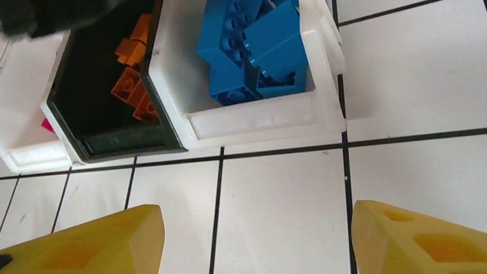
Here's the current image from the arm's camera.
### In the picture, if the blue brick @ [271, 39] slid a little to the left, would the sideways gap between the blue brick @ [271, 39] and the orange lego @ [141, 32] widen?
no

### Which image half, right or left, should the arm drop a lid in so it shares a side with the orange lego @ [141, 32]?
left

